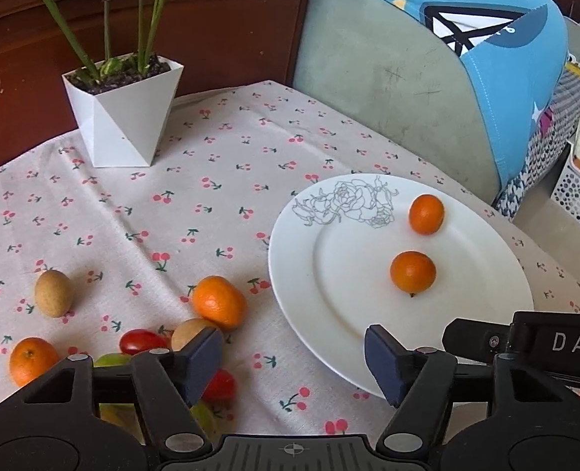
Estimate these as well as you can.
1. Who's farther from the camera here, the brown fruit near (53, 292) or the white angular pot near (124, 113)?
white angular pot
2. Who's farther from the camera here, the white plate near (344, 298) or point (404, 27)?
point (404, 27)
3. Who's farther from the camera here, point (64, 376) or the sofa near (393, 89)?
sofa near (393, 89)
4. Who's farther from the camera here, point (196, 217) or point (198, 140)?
point (198, 140)
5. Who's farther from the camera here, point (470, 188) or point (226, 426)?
point (470, 188)
